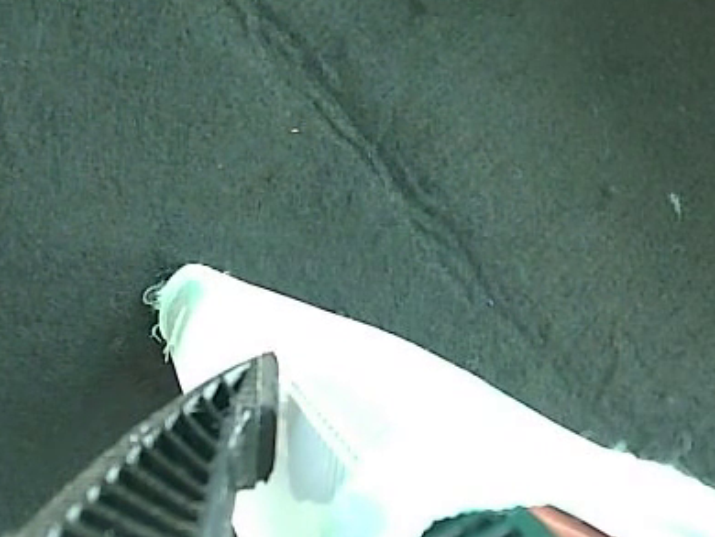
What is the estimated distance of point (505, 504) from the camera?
0.10 metres

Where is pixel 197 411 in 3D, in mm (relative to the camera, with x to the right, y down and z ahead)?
(-24, 22, 126)

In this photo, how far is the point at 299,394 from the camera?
0.14 metres

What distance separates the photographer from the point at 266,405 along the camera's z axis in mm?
135

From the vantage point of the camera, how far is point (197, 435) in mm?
120

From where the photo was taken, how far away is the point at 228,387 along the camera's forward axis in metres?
0.14

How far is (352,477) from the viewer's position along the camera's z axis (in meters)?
0.11

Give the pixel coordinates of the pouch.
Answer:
(415,429)

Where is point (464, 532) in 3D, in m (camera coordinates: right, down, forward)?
(0.013, 0.032, 0.100)

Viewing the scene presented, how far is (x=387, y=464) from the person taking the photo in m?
0.11

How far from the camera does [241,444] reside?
0.403 feet
